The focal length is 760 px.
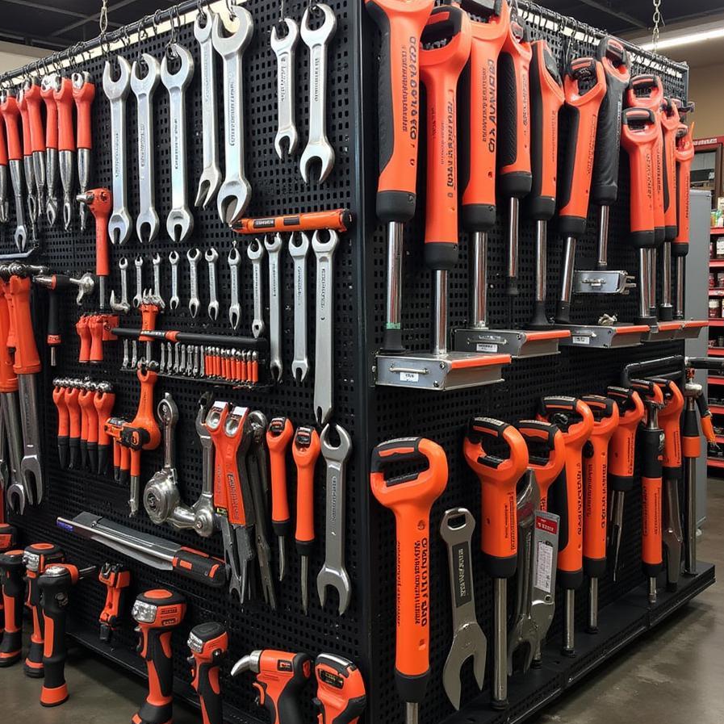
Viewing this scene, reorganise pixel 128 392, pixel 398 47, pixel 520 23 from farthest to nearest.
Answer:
pixel 128 392 > pixel 520 23 > pixel 398 47

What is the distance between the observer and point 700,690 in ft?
8.87

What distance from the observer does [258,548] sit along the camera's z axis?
87.4 inches

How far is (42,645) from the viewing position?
9.27ft

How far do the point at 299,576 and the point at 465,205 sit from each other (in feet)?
3.80

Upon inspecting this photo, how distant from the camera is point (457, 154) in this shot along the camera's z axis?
2.07 m

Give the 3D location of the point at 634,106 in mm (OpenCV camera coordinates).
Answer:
(975, -912, 2757)

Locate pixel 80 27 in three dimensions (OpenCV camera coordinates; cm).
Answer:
(-301, -357, 815)

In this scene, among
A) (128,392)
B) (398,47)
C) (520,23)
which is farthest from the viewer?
(128,392)

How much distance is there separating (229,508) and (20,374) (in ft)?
4.17

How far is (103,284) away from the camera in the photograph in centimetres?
273

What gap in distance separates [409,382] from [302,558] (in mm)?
619

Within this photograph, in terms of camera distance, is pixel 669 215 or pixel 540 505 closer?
pixel 540 505

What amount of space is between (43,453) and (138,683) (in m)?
1.01

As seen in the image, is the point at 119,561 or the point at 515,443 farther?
the point at 119,561

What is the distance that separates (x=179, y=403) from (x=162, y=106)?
0.98 meters

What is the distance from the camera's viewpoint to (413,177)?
6.16 feet

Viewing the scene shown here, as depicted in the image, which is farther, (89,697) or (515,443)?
(89,697)

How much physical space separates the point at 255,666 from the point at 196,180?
148cm

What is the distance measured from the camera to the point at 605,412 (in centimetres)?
271

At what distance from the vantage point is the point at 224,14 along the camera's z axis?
221 cm

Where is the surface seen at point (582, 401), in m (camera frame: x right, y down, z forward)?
(0.76, 0.14, 2.63)

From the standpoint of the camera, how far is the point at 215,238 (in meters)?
2.36
